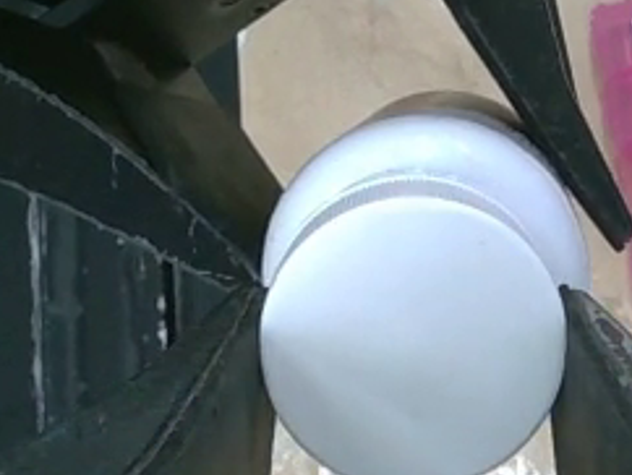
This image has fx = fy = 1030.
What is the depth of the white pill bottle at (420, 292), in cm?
13.0
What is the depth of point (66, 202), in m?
0.161
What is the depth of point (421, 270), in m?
0.130
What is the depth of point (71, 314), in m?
0.461
